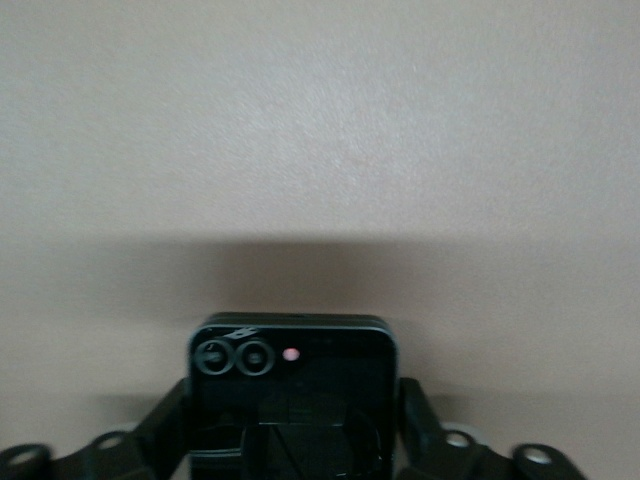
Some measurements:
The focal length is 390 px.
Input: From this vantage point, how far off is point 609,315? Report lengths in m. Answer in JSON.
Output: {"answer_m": 0.144}
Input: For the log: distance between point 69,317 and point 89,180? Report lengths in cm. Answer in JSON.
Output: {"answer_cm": 5.1}
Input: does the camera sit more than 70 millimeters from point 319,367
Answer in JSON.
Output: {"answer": true}
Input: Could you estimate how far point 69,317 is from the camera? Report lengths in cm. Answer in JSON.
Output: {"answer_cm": 14.1}
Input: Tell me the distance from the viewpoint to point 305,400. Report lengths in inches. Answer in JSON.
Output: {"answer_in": 5.1}
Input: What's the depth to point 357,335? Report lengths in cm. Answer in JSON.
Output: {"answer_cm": 12.8}
